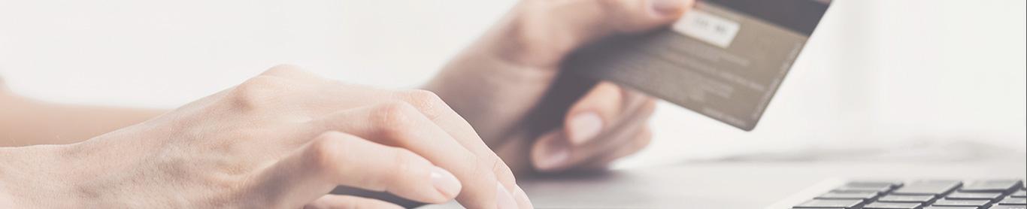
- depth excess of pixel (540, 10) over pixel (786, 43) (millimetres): 74
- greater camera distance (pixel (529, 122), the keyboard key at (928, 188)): pixel (529, 122)
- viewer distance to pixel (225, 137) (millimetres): 305
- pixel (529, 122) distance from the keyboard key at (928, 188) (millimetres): 161
